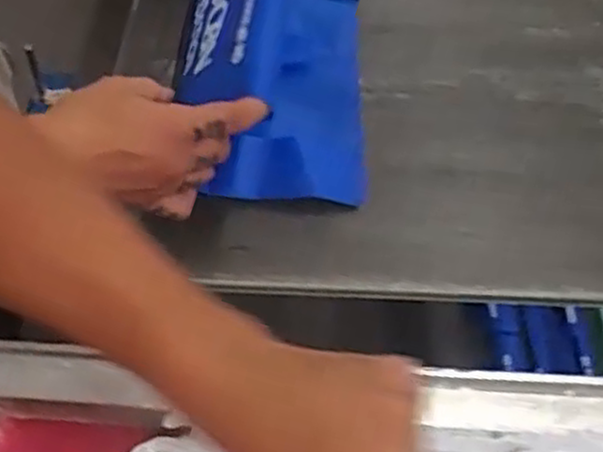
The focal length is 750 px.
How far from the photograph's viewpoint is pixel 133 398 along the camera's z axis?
1.558 ft

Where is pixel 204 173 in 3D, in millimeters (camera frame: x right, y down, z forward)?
(-70, -38, 533)

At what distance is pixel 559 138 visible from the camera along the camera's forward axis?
65.4 centimetres

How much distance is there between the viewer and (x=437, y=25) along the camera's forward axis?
0.747m

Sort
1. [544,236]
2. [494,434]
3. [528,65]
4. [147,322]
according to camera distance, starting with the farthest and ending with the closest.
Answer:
[528,65]
[544,236]
[494,434]
[147,322]

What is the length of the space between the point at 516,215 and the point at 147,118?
29.8 cm

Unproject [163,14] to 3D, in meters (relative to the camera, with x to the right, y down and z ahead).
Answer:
(-0.147, -0.224, 0.767)

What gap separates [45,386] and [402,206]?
0.983 ft

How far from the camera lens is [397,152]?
643mm

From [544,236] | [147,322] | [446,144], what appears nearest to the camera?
[147,322]

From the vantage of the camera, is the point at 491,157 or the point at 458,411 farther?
the point at 491,157

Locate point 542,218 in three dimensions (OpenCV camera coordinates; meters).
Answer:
(0.184, -0.008, 0.599)

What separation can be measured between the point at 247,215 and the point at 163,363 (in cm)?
27.4

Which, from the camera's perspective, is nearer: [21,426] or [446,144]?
[21,426]

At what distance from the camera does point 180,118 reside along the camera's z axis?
482mm

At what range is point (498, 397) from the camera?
1.600 feet

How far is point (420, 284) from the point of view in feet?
1.874

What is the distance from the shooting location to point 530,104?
26.72 inches

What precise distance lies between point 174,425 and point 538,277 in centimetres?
28.1

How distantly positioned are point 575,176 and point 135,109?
0.362 m

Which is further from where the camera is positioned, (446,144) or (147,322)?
(446,144)

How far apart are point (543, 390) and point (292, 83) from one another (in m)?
0.329

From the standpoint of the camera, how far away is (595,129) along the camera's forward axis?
0.664 meters
